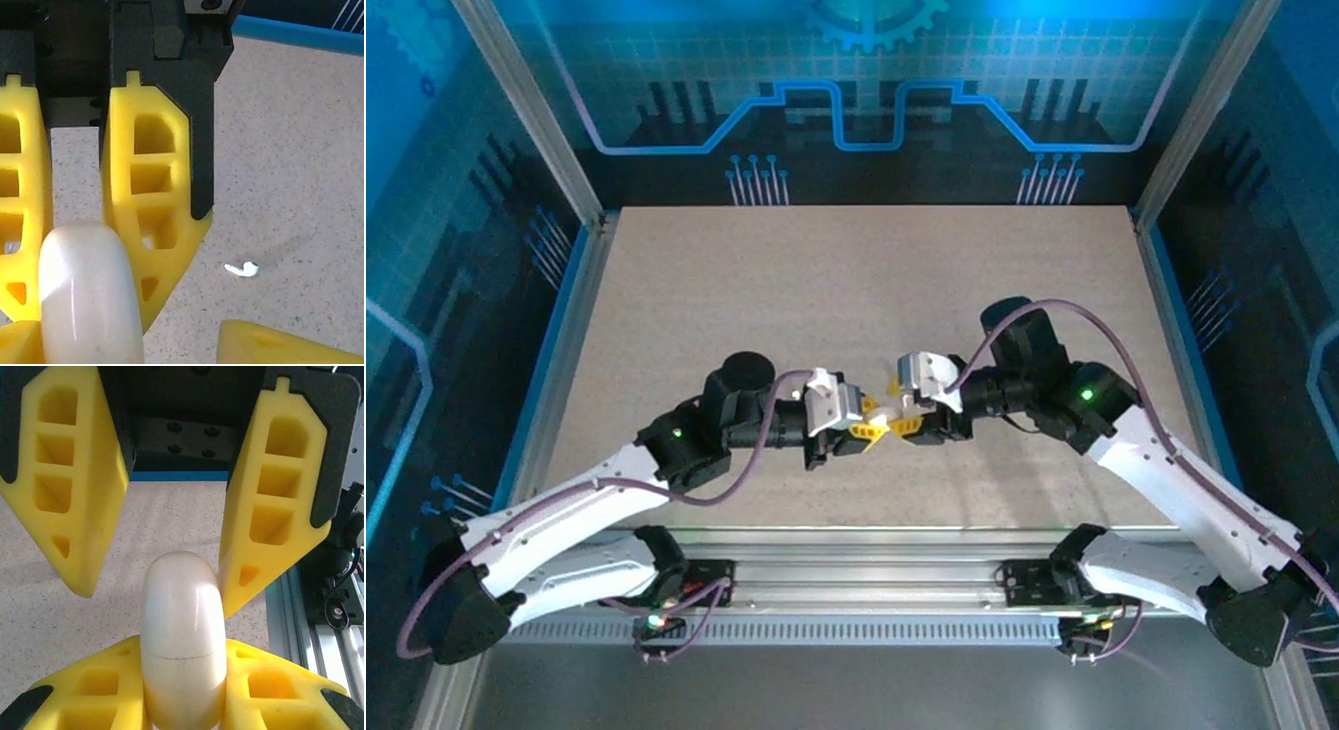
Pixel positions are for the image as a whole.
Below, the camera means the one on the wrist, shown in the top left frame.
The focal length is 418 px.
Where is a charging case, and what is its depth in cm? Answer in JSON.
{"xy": [89, 326], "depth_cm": 7.9}
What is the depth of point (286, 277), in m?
0.42
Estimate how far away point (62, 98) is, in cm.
13.9
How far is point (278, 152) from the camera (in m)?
0.53
